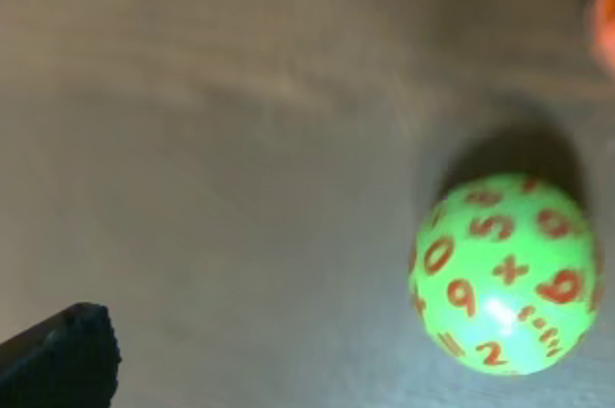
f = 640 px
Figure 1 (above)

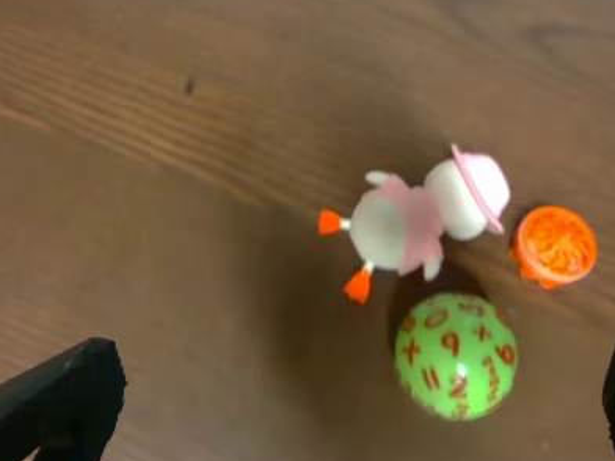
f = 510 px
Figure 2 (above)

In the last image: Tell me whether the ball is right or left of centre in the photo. Right.
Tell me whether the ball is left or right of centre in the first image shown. Right.
